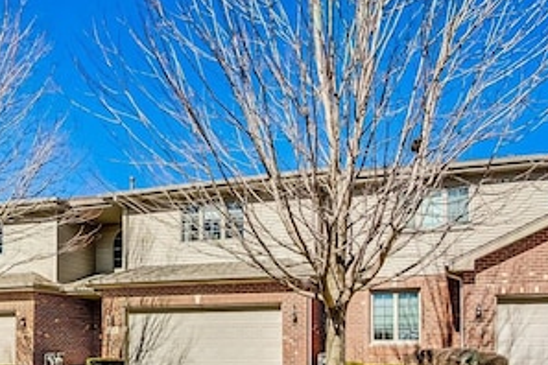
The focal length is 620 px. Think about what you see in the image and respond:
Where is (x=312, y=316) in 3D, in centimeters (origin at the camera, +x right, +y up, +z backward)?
(101, -355, -1613)

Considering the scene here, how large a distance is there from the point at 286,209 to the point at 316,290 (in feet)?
4.83

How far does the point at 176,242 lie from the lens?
18.8m

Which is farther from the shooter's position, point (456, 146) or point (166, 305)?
point (166, 305)

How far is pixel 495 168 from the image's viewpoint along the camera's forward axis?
655 inches

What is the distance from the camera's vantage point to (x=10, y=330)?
18415 millimetres

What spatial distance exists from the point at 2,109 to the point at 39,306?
7.00 metres

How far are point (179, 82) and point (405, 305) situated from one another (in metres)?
10.8

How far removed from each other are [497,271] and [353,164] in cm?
836

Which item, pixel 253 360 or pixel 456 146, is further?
pixel 253 360

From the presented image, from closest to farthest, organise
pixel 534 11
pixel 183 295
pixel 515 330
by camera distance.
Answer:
1. pixel 534 11
2. pixel 515 330
3. pixel 183 295

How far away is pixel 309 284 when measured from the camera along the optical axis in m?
8.52

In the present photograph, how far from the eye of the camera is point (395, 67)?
7.59 m

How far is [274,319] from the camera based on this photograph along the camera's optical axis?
16195 millimetres

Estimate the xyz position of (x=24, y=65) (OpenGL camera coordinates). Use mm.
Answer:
(-5670, 2614, -14319)

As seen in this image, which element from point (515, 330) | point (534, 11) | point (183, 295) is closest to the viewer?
point (534, 11)

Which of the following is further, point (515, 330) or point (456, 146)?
point (515, 330)

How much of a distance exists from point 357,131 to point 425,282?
9.55 m

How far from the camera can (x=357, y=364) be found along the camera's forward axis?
14.3 m

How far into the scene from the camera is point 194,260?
1846cm

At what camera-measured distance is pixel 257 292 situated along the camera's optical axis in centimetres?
1625

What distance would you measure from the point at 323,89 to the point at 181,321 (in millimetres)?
10913

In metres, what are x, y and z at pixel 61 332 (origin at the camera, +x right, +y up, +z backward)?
(-6.84, -4.84, -19.29)
